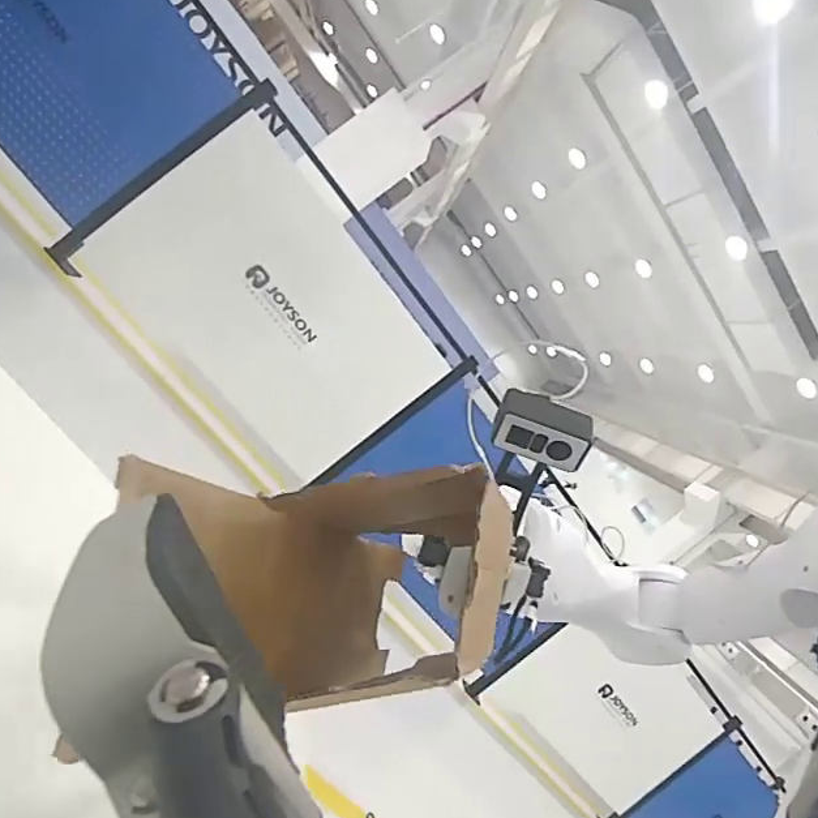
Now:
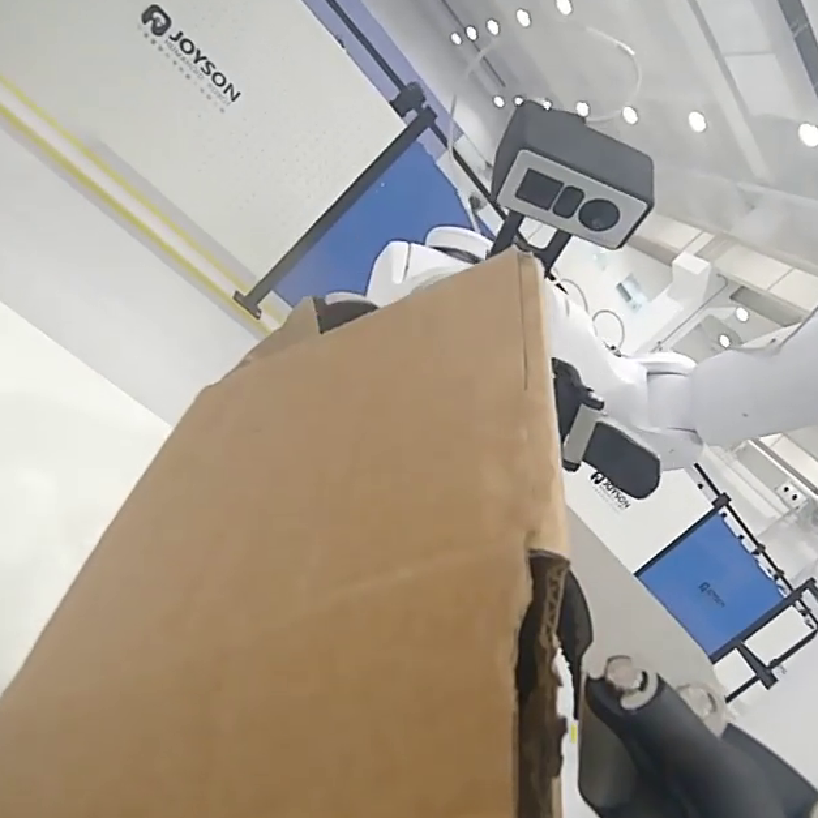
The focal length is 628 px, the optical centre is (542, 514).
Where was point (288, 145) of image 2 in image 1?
[350, 376]
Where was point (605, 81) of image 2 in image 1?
[626, 338]
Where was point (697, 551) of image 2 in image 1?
[707, 778]
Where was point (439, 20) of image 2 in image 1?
[487, 285]
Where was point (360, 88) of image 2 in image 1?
[414, 336]
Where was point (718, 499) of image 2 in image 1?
[728, 721]
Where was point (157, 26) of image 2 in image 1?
[257, 281]
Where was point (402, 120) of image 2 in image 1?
[447, 364]
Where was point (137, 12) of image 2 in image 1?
[243, 269]
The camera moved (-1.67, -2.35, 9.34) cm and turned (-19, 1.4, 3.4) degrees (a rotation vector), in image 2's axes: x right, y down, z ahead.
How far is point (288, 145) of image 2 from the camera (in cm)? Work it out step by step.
Same point in image 1: (350, 376)
Lens distortion: too large to triangulate
Depth ≈ 247.4 cm
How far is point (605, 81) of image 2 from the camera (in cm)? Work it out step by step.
Same point in image 1: (626, 338)
Lens distortion: too large to triangulate
Depth ≈ 627.2 cm
